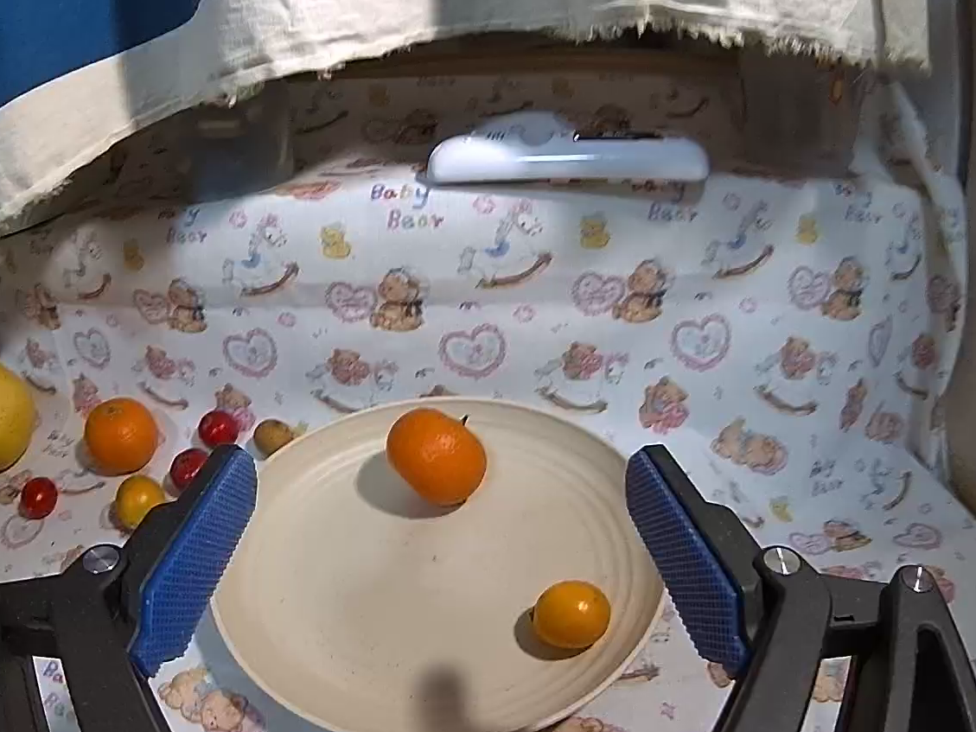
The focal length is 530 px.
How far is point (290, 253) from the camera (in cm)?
27.4
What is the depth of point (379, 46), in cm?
21.7
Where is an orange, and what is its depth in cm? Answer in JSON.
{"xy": [436, 457], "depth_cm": 23.0}
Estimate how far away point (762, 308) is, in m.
0.264
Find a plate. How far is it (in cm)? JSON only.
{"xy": [356, 656], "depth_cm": 17.3}
